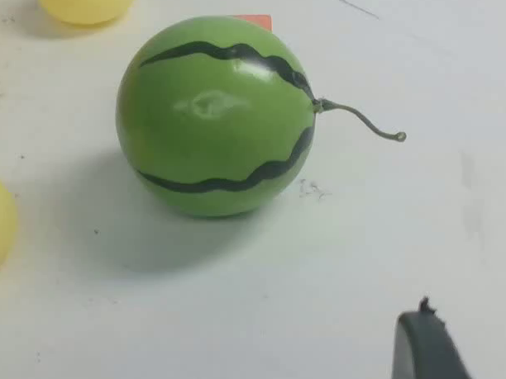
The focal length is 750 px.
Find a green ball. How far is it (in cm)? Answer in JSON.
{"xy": [217, 116], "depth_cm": 25.2}
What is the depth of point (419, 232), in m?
0.290
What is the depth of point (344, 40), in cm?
39.4
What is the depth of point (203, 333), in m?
0.259
